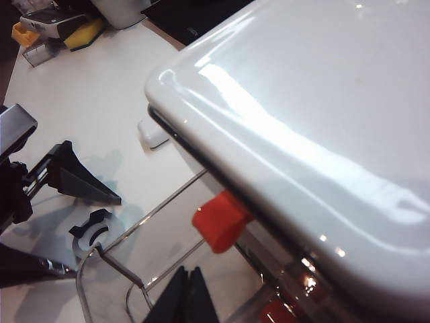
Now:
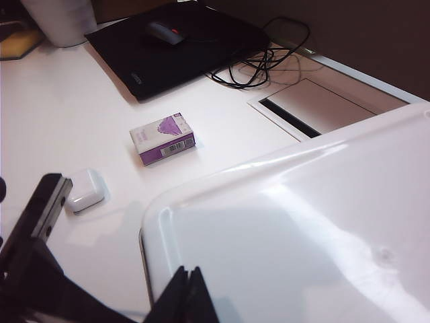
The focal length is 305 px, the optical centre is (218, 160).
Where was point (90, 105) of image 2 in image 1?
[153, 66]
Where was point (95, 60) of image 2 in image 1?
[152, 31]
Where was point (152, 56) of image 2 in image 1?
[205, 11]
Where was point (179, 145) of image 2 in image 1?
hidden
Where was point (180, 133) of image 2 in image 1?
hidden
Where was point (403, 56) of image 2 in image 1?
out of view
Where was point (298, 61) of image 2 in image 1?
out of view
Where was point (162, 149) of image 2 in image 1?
hidden
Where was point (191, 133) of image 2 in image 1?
hidden
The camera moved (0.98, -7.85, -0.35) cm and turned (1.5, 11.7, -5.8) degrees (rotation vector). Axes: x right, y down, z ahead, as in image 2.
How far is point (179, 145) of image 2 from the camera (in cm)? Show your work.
Same point in image 1: hidden, so can't triangulate
Depth ≈ 40.5 cm
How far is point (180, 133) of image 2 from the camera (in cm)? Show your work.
Same point in image 1: hidden, so can't triangulate
Depth ≈ 39.7 cm
